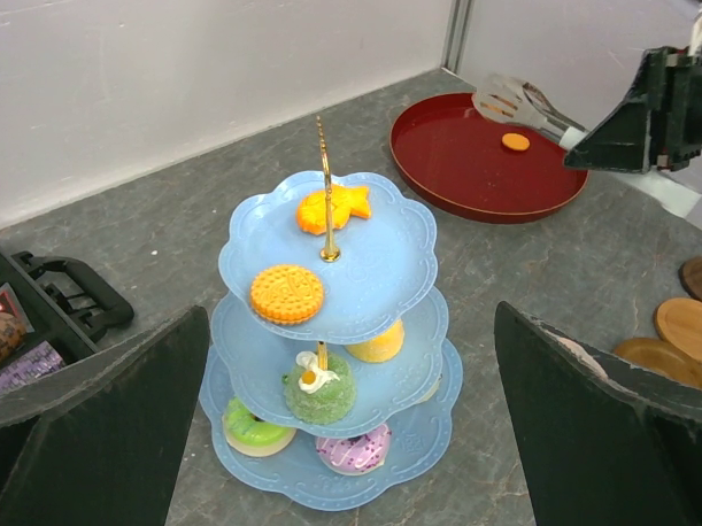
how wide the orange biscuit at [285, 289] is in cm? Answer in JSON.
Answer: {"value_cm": 4.6}
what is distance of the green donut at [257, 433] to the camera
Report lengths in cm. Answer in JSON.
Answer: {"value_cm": 44.1}
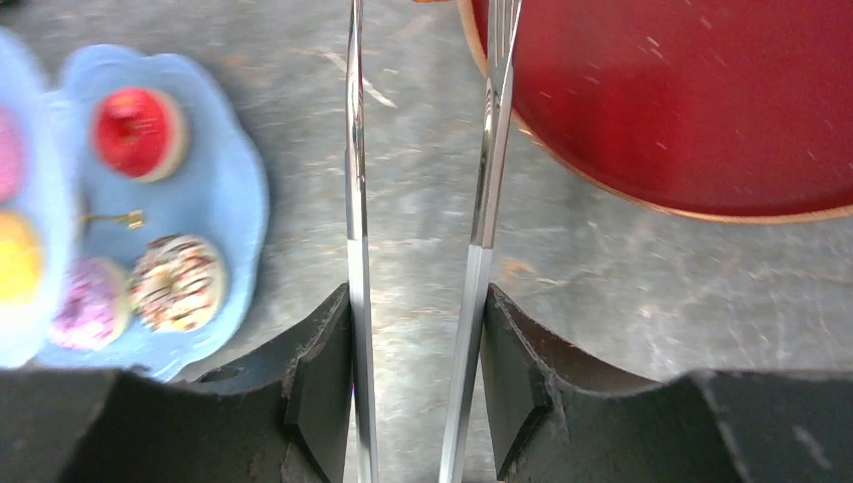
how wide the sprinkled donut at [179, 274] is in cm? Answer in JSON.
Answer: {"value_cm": 6.7}
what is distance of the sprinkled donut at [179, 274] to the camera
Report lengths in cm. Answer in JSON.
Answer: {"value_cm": 29.1}
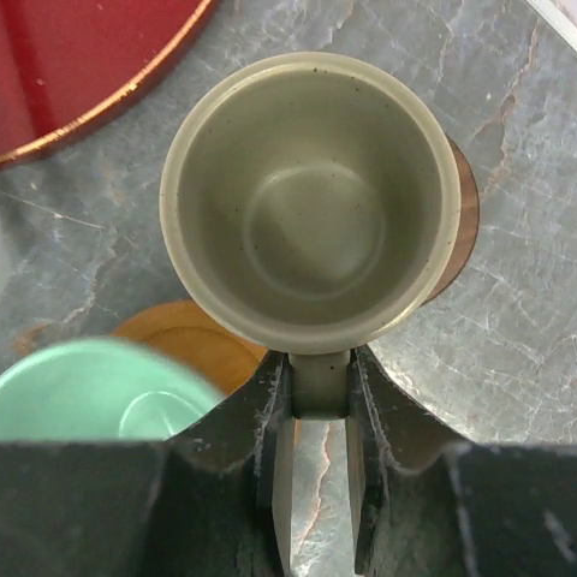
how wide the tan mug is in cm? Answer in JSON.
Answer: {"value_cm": 6.6}
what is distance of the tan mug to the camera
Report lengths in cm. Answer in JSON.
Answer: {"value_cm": 16.1}
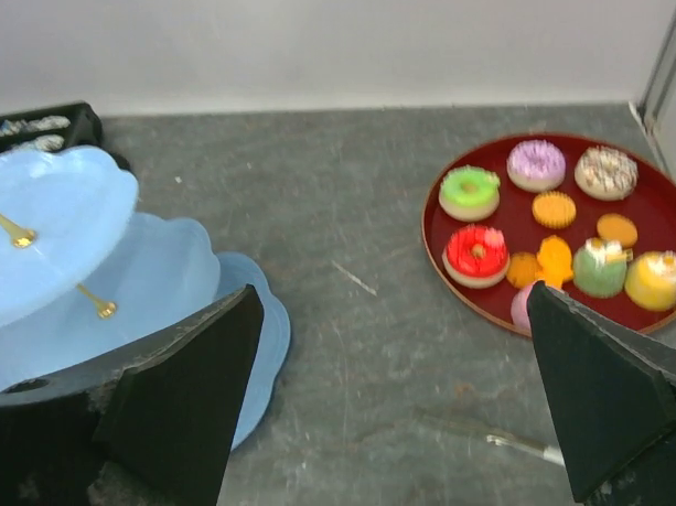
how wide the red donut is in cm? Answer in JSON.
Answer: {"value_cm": 6.5}
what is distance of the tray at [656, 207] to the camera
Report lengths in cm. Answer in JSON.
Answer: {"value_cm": 54.5}
